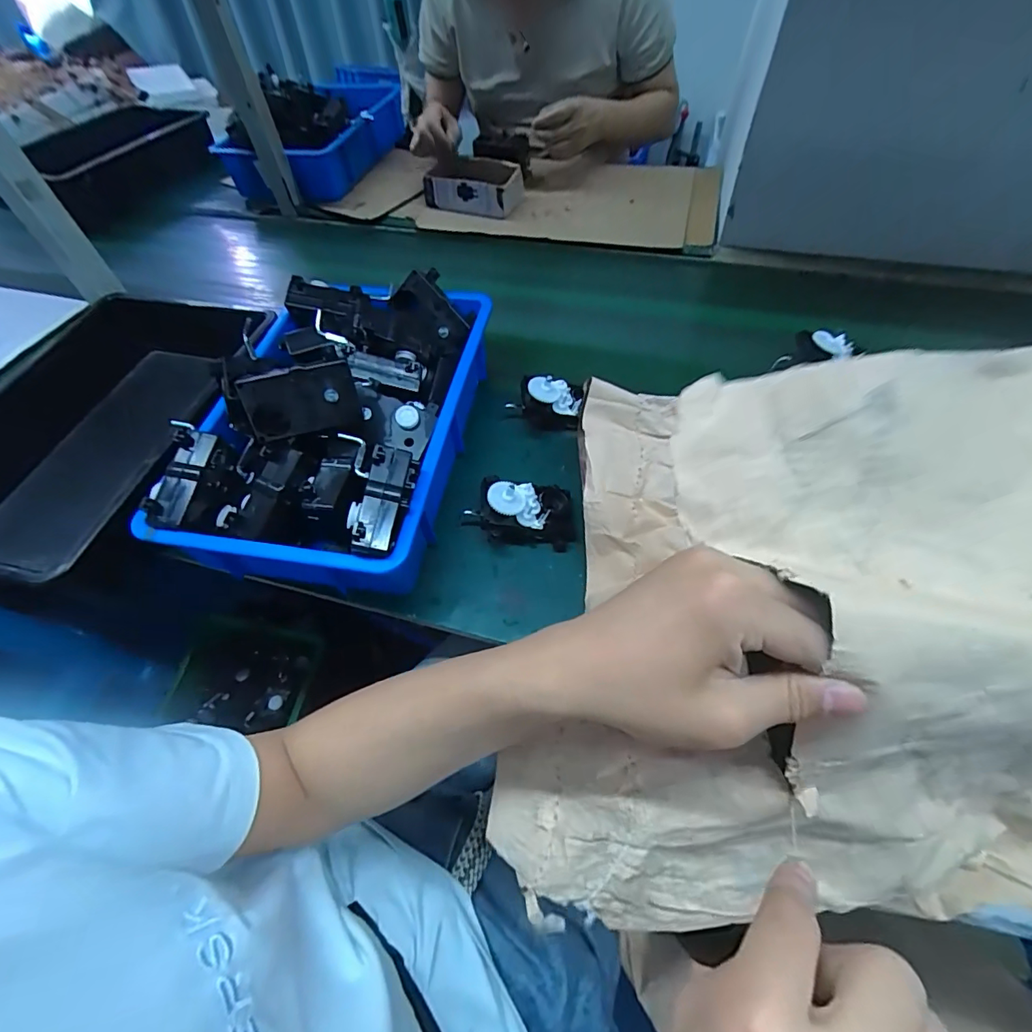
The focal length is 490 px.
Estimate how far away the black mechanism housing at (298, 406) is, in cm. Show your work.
Opposite edges: (243, 409), (357, 392)
True size ≈ 11.3 cm
Size in pixels = √((357 − 243)² + (409 − 392)²) = 115 px
Depth = focal length × true size / size in pixels = 490 × 11.3 / 115 = 48.1 cm
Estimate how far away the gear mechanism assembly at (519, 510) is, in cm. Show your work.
Opposite edges: (462, 514), (576, 531)
True size ≈ 12.3 cm
Size in pixels = √((576 − 462)² + (531 − 514)²) = 115 px
Depth = focal length × true size / size in pixels = 490 × 12.3 / 115 = 52.4 cm
